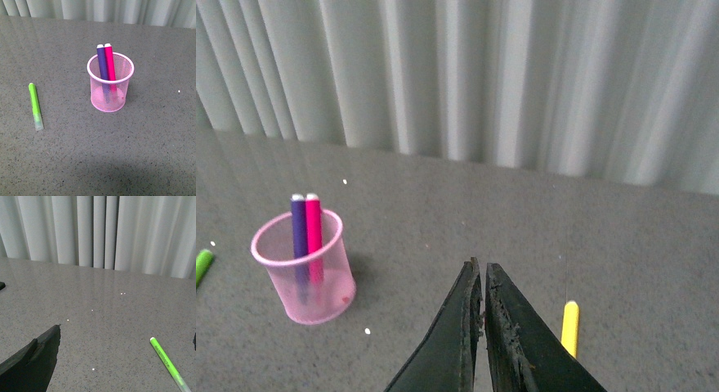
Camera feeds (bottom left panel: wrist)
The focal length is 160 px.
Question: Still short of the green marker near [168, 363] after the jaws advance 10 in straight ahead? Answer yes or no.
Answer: no

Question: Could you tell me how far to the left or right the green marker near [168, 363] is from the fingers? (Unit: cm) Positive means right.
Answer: +10.6

